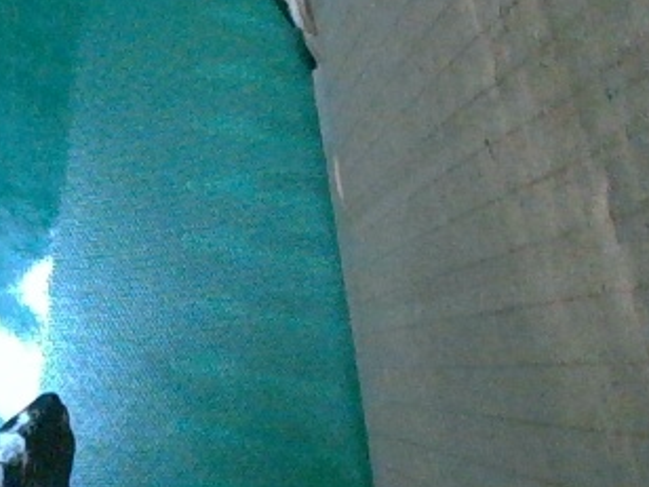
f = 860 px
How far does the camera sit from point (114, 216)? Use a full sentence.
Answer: Point (114, 216) lies at roughly 9.8 inches from the camera.
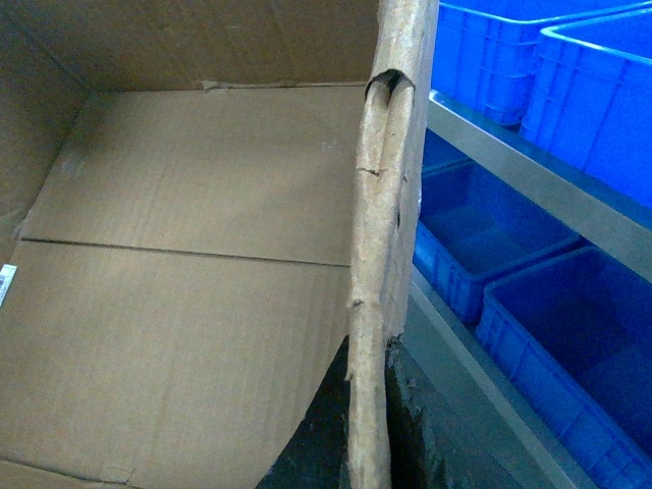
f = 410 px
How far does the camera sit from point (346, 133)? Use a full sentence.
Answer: Point (346, 133) lies at roughly 11.8 inches from the camera.
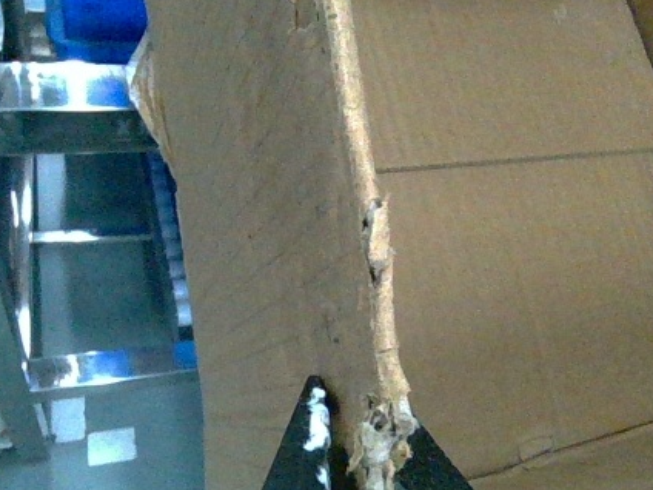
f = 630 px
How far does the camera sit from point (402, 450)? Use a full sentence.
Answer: Point (402, 450) lies at roughly 2.9 inches from the camera.
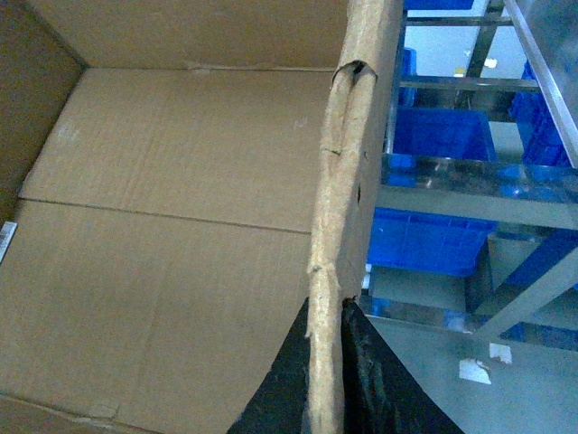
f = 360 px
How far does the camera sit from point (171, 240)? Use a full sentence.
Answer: Point (171, 240) lies at roughly 11.0 inches from the camera.
